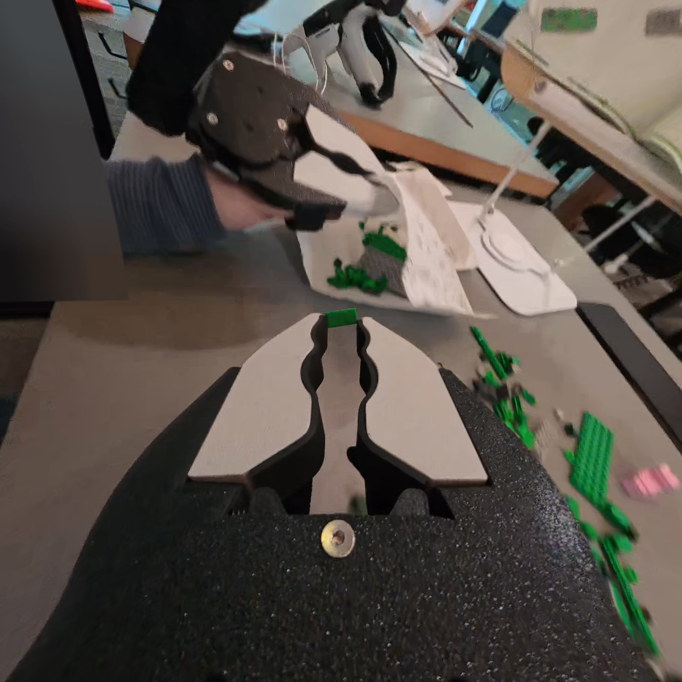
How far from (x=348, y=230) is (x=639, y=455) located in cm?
39.0

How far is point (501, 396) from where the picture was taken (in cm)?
26.7

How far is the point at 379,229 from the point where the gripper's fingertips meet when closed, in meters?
0.228

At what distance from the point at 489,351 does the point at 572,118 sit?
0.878 ft

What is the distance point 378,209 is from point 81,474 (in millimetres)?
246

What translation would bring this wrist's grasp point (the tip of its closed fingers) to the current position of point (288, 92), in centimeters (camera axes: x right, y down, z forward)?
(-3.5, -15.3, 4.5)

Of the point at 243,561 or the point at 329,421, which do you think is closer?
the point at 243,561

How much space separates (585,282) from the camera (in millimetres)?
486

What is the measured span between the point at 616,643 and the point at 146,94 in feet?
0.850

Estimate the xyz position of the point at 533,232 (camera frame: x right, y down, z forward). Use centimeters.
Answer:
(35.4, -20.0, 52.7)

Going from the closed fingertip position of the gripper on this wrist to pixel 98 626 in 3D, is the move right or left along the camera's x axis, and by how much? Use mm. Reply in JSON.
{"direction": "left", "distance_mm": 34}

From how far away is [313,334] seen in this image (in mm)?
111

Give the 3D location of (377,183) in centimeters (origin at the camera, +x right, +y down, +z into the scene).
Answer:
(2.8, -12.0, 21.7)

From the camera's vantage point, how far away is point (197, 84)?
0.531ft

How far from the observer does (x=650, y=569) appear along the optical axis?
9.06 inches

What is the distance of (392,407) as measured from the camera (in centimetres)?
8.0

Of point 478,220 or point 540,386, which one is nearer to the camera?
point 540,386

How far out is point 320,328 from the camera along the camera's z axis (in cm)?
12.1

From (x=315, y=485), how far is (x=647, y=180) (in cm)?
43.1

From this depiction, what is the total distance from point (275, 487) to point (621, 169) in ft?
1.500

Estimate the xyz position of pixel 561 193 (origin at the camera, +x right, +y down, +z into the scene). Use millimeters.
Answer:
(2120, -1420, 2753)

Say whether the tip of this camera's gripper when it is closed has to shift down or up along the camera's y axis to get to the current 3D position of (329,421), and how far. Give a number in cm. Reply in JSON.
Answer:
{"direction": "down", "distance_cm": 6.8}

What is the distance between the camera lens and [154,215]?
202 mm

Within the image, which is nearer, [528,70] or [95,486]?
[95,486]

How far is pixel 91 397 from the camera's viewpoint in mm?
168

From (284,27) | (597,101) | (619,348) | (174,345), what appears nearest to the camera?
(174,345)

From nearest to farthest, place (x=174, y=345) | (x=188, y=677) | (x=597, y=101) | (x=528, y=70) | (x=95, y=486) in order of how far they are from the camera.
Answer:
1. (x=188, y=677)
2. (x=95, y=486)
3. (x=174, y=345)
4. (x=597, y=101)
5. (x=528, y=70)
